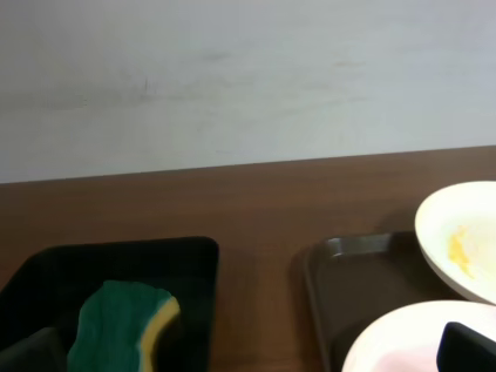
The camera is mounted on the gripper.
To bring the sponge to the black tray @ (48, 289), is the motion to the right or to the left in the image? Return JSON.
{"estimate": "left"}

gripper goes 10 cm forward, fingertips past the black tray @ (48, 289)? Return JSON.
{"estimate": false}

